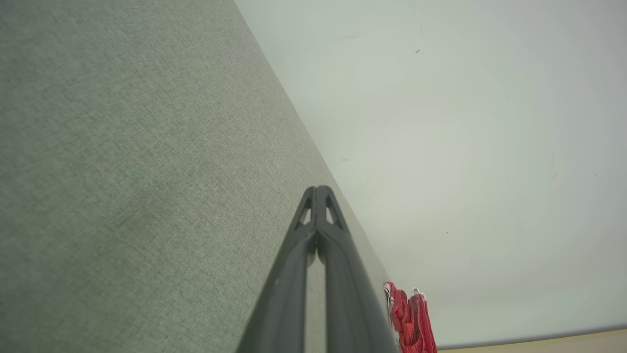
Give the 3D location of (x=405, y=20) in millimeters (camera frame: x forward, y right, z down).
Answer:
(470, 186, -339)

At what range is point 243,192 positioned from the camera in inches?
9.26

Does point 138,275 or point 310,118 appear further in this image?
point 310,118

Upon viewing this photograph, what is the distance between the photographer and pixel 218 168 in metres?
0.216

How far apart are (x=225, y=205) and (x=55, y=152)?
11.5 cm

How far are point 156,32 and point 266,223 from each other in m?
0.198

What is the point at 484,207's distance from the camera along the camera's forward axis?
71.5 cm

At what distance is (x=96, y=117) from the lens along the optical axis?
13.9cm

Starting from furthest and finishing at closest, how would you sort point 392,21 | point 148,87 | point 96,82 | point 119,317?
point 392,21, point 148,87, point 96,82, point 119,317

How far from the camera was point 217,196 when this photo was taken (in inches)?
8.13

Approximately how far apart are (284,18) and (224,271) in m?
0.503

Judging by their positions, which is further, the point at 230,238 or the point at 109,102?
the point at 230,238

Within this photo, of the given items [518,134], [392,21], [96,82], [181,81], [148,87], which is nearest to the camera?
[96,82]

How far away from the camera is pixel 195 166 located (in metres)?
0.196

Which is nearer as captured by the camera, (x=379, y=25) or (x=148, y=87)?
(x=148, y=87)

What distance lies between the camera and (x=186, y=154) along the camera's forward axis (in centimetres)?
19.1

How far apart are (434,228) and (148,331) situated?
0.807 metres

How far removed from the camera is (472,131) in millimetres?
591

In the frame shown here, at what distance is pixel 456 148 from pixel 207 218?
0.642 metres

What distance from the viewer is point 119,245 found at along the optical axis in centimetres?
13.2

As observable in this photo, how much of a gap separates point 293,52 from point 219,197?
1.404 ft

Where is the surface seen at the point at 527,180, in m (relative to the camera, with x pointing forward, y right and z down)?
(0.653, 0.611, -0.015)

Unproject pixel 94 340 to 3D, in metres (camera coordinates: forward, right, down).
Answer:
(0.109, -0.109, 0.076)
